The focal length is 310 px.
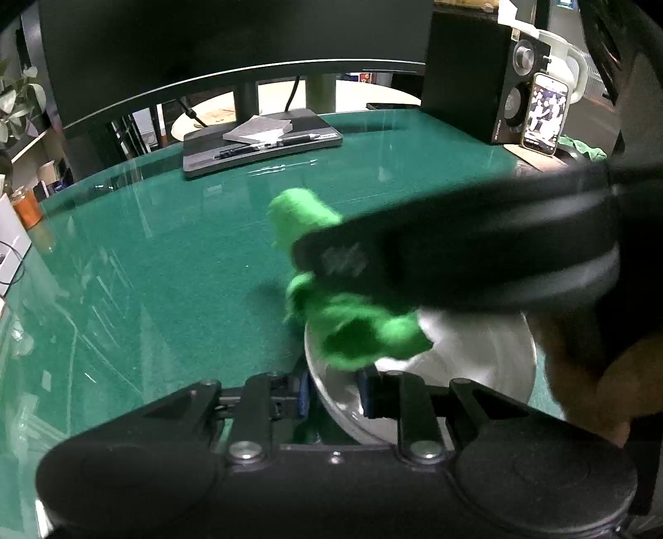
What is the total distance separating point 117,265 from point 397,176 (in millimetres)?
313

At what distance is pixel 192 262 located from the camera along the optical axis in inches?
9.34

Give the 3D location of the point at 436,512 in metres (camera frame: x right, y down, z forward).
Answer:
(0.017, 0.039, 0.041)

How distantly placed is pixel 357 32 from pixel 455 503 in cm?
46.2

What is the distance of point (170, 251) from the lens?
9.68 inches

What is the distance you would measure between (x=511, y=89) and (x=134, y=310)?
58.4 cm

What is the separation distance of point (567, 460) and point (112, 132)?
2.210 meters

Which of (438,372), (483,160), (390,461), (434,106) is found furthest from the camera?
(434,106)

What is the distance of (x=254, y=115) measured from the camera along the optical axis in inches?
16.50

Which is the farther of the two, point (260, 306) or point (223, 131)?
point (223, 131)

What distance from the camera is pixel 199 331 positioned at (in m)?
0.192

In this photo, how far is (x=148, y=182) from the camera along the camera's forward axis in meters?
0.342

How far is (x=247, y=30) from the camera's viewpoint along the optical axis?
259 mm

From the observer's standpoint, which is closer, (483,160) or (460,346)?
(460,346)

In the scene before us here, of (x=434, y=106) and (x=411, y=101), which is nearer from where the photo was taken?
(x=434, y=106)

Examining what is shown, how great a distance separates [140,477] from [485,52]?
590mm

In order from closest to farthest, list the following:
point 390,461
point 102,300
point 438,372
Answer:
point 390,461 < point 438,372 < point 102,300

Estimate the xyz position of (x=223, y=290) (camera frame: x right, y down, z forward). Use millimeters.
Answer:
(-83, 3, 217)

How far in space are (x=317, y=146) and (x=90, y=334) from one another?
34.4 centimetres

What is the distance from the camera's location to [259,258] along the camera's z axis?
0.789ft

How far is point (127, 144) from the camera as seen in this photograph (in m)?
1.597

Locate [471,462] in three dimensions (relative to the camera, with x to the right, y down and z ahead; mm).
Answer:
(28, 36, 52)

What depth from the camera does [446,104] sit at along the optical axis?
0.485 meters
